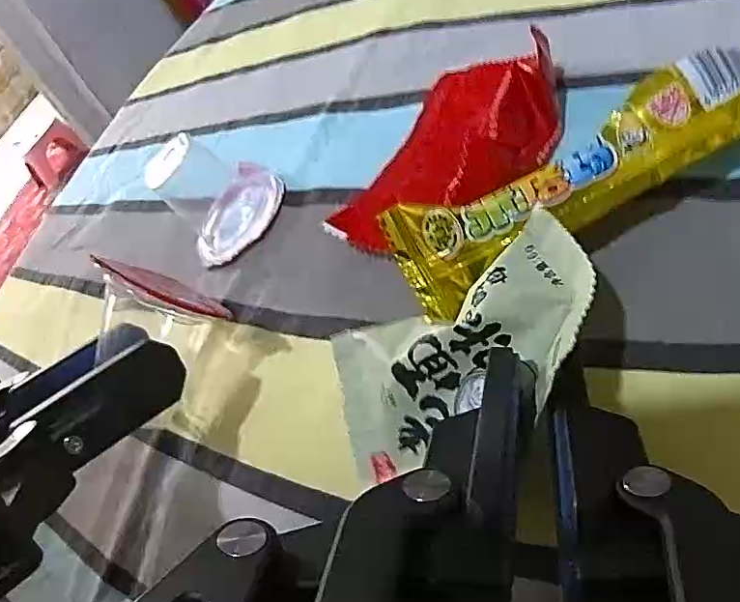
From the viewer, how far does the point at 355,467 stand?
0.498ft

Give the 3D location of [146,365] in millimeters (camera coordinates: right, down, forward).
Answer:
(-61, 18, 151)

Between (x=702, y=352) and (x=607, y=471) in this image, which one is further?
(x=702, y=352)

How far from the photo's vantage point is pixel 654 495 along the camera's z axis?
74mm

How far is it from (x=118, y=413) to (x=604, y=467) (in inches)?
4.66

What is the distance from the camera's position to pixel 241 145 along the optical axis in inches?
10.94

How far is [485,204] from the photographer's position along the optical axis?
0.467 ft

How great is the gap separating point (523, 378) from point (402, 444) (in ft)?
0.131

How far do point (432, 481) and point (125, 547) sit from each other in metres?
0.146

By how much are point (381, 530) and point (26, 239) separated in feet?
6.935

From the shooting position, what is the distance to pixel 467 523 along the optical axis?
0.079 m

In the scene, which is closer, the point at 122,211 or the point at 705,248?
the point at 705,248

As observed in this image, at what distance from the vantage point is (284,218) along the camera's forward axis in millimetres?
226

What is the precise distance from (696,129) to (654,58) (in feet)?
0.225

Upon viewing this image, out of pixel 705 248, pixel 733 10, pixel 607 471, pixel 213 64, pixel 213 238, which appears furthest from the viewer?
pixel 213 64

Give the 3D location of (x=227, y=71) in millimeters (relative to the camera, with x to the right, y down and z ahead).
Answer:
(-94, -136, 344)

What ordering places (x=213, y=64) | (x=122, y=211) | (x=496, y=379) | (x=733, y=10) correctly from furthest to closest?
(x=213, y=64)
(x=122, y=211)
(x=733, y=10)
(x=496, y=379)

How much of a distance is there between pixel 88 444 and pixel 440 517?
0.100m

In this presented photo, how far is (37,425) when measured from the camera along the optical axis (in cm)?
12.9

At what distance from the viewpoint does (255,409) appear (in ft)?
0.595

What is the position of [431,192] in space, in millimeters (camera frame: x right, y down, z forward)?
(19, -35, 188)

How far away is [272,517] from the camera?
157mm

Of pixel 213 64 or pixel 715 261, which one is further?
pixel 213 64
